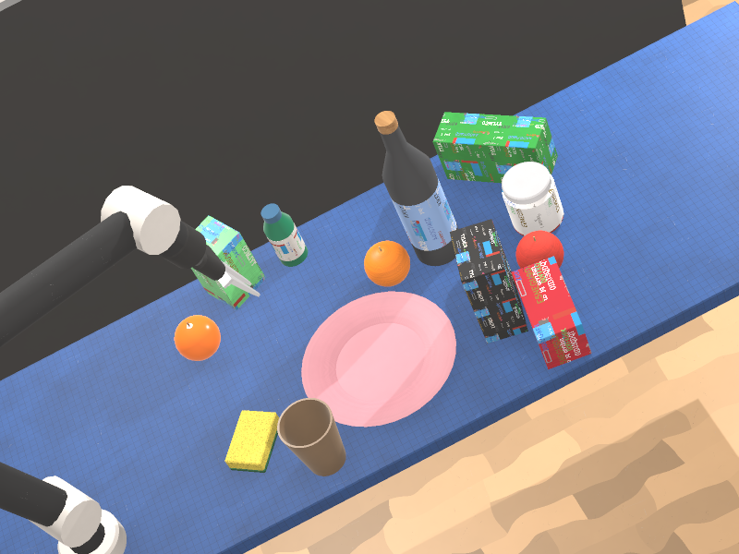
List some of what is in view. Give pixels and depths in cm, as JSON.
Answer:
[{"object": "box", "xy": [491, 145], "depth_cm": 240.1}, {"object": "plate", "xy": [380, 358], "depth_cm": 233.4}]

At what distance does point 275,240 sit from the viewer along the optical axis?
2.448 metres

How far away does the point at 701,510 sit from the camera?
283.2 centimetres

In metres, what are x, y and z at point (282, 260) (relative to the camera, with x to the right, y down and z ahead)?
(-0.139, -0.026, 2.496)

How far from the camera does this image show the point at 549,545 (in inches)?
113.39

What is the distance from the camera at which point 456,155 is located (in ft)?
8.044

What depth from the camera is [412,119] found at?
2.839 metres

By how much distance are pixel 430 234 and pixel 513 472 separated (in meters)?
0.798

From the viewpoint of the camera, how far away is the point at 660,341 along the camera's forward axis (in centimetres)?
307.3

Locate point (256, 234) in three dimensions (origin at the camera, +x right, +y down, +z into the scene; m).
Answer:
(-0.210, -0.078, 2.894)

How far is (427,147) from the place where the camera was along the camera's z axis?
290.1 centimetres

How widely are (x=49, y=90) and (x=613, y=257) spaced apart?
0.934 meters

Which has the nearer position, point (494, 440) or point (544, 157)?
point (544, 157)

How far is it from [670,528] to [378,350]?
0.798 metres

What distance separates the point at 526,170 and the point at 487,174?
132 mm

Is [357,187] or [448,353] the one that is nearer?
[448,353]

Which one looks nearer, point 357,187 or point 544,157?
point 544,157

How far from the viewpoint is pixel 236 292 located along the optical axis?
2.461 meters
